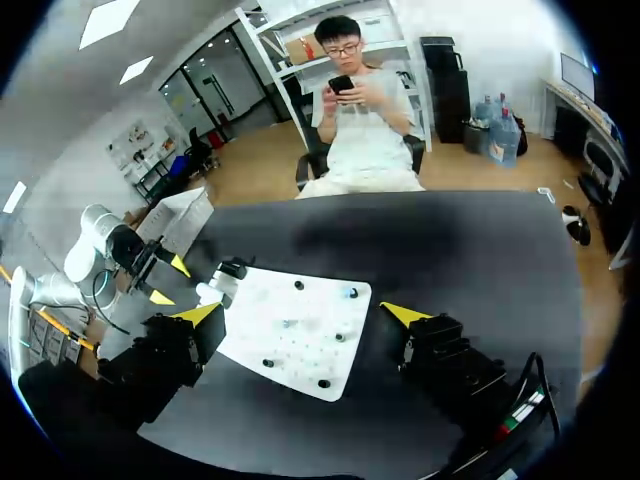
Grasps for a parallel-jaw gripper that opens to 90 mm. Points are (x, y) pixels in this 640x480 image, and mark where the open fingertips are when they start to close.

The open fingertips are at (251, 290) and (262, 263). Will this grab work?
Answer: No

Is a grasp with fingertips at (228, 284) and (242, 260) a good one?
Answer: Yes

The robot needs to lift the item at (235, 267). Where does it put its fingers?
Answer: [[230, 282], [241, 262]]

